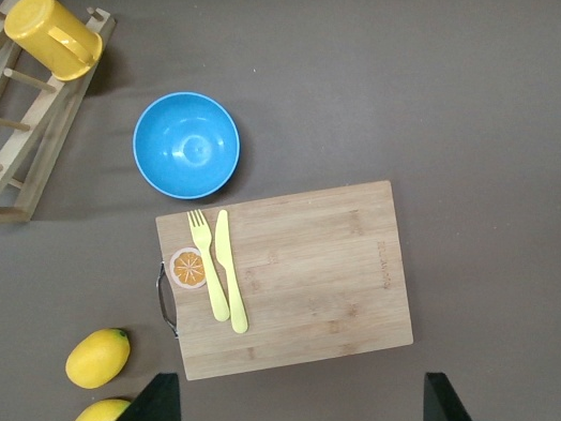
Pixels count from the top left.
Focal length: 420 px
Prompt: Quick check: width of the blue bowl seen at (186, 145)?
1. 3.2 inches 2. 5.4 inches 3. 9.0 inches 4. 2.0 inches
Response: 2. 5.4 inches

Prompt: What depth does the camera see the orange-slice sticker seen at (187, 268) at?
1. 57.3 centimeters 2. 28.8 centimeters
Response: 1. 57.3 centimeters

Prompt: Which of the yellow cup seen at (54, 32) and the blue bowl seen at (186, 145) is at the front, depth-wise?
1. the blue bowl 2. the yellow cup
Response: 2. the yellow cup

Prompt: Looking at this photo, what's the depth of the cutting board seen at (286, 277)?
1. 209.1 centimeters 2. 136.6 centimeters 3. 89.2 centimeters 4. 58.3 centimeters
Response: 4. 58.3 centimeters

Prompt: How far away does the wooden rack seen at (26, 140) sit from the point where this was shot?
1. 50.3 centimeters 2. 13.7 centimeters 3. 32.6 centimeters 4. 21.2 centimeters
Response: 1. 50.3 centimeters

